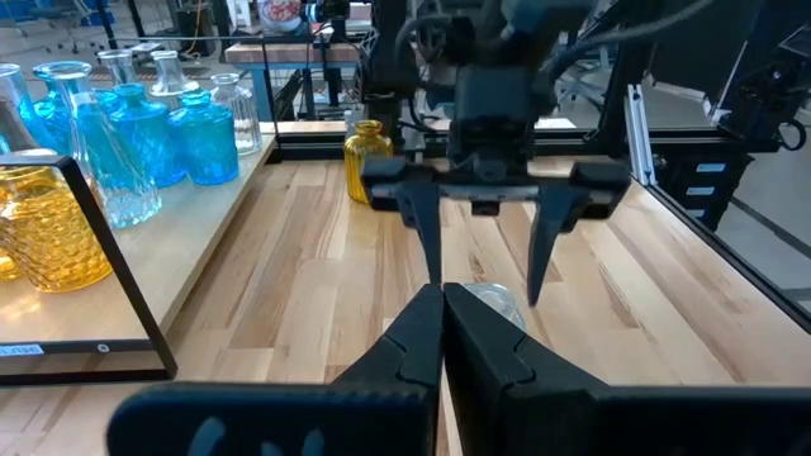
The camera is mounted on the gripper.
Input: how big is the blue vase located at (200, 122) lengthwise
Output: approx. 10.4 centimeters
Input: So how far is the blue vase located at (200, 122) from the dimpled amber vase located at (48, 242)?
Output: approx. 19.0 centimeters
